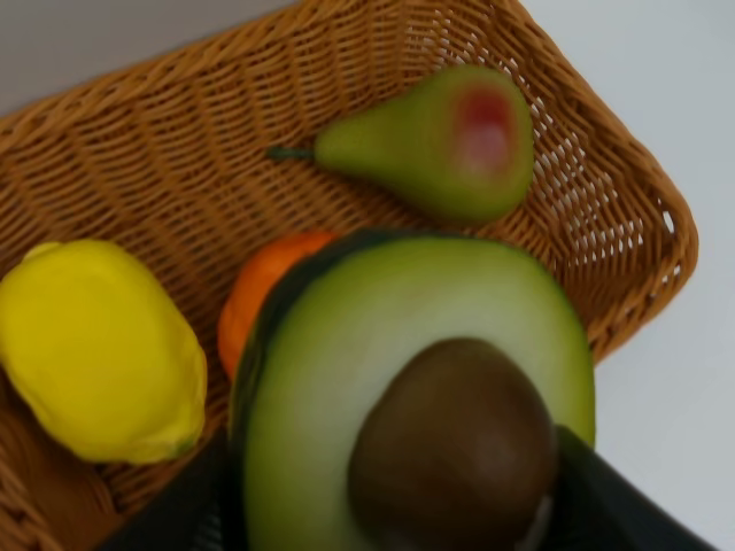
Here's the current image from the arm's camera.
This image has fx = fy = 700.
**how far between point (111, 169) and point (659, 253)
Give it in centimeters. Answer in a sentence.**
They're about 22.7 centimetres apart.

**What's the range from the camera to point (650, 404)? Give it in centimeters. Tell me briefly.**
Depth: 35.1 centimetres.

**what depth is point (225, 24) at
Give it in centimeters. Tell me briefly.**
Roughly 29.0 centimetres from the viewpoint.

**Estimate depth: point (659, 253). Give it in centimeters. Answer in a sentence.**
It's 29.5 centimetres away.

**Ranking point (136, 403) and point (111, 169) by distance from the camera, which comes out farther? Answer in a sentence.**
That's point (111, 169).

**Depth reading at point (124, 277)? Give it in centimeters. Answer in a sentence.**
I'd estimate 22.8 centimetres.

**Find the real distance, not the image one, between point (124, 277) and point (682, 79). Give it in centimeters. Tell me briefly.**
~38.0 centimetres

**Point (682, 79) is how far from the camera? Give it in centimeters. Tell me briefly.**
Roughly 45.2 centimetres from the viewpoint.

